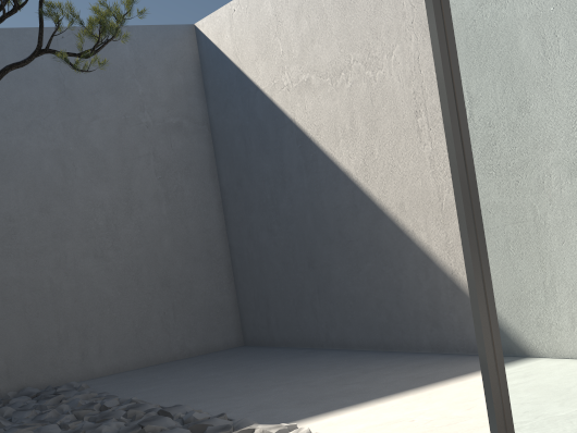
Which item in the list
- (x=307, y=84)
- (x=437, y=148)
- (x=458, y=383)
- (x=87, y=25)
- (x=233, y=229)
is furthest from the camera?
(x=233, y=229)

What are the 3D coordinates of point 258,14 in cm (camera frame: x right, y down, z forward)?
(-23, -152, 730)

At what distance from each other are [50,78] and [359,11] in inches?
104

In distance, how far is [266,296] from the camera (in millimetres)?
7725

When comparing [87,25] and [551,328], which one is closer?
[551,328]

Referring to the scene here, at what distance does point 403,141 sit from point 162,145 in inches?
102

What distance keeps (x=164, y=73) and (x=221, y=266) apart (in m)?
1.67

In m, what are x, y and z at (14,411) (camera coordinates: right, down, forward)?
(-1.69, 1.20, 5.90)

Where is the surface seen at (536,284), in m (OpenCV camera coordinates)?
(0.49, 0.13, 1.90)

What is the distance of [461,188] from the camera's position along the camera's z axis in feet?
5.93

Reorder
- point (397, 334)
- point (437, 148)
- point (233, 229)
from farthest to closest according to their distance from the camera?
point (233, 229) → point (397, 334) → point (437, 148)

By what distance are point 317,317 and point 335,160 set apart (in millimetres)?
1222

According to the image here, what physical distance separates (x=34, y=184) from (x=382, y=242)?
2.79 m

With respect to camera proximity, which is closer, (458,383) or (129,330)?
(458,383)

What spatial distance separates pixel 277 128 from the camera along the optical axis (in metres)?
7.27

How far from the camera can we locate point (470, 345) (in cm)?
571

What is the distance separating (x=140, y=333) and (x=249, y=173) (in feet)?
5.08

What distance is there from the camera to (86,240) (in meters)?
7.52

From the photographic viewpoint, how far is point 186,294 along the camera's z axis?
7918mm

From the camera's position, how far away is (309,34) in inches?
266

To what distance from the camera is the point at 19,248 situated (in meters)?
7.25

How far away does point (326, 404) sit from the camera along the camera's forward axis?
4.83 m

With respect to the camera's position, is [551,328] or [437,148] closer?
[551,328]
